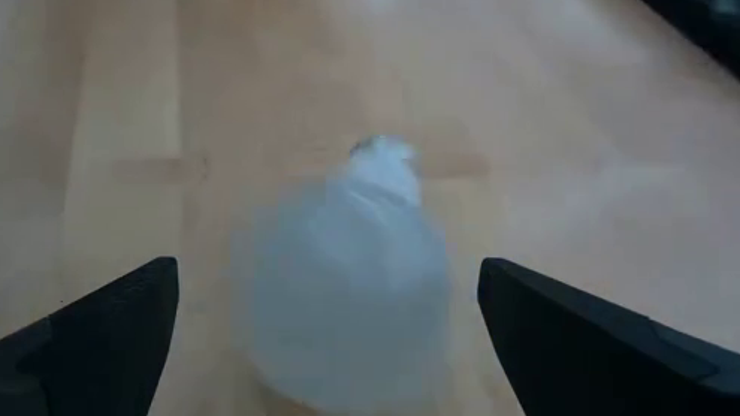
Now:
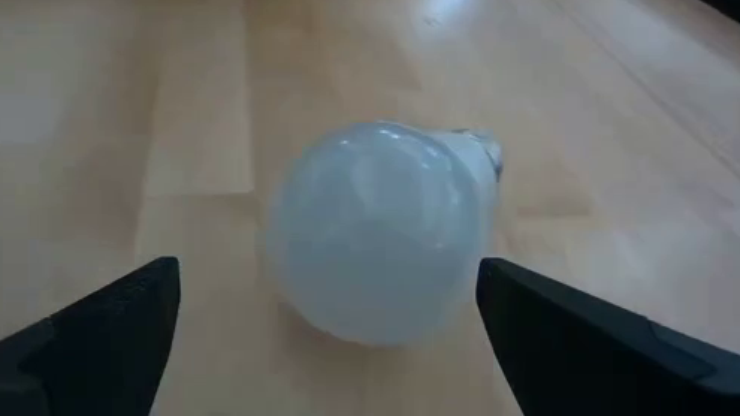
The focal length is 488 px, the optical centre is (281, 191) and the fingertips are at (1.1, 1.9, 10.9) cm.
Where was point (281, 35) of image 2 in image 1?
out of view
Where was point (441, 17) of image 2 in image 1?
out of view
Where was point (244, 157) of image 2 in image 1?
[173, 123]
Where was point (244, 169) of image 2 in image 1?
[172, 134]
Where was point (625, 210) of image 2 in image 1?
[519, 172]
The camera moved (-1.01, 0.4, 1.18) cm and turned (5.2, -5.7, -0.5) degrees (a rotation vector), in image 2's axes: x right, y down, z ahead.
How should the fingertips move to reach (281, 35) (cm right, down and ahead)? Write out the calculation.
Same point in image 1: out of view, so can't triangulate
Depth: about 27.3 cm
Right of the camera = (x - centre x) * depth / focal length = (281 - 281) * 27.3 / 488 = 0.0 cm
Down from the camera = (y - centre y) * depth / focal length = (35 - 191) * 27.3 / 488 = -8.7 cm
From the fingertips = (right, down, depth) - fingertips = (0.0, -8.7, 27.3) - (1.1, 1.9, 10.9) = (-1.1, -10.6, 16.4) cm
Between the fingers? no
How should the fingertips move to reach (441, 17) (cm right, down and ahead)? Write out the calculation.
Same point in image 1: out of view, so can't triangulate
Depth: about 29.1 cm
Right of the camera = (x - centre x) * depth / focal length = (441 - 281) * 29.1 / 488 = 9.5 cm
Down from the camera = (y - centre y) * depth / focal length = (17 - 191) * 29.1 / 488 = -10.4 cm
From the fingertips = (right, down, depth) - fingertips = (9.5, -10.4, 29.1) - (1.1, 1.9, 10.9) = (8.4, -12.3, 18.2) cm
Between the fingers? no
